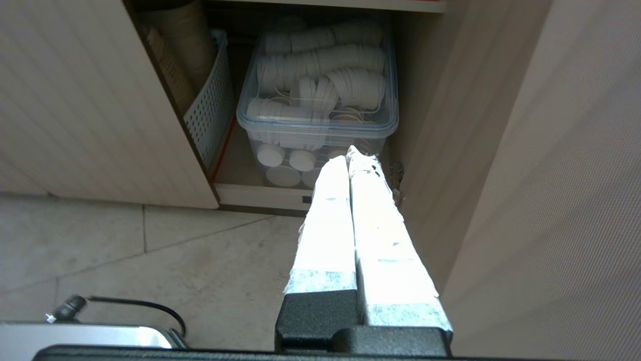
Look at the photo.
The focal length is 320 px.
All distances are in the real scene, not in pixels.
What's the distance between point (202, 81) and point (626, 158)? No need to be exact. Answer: 28 inches
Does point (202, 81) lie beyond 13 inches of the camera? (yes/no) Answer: yes
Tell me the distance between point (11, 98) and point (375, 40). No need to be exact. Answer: 28 inches
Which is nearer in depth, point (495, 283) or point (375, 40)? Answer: point (495, 283)
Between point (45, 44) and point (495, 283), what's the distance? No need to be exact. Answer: 24 inches
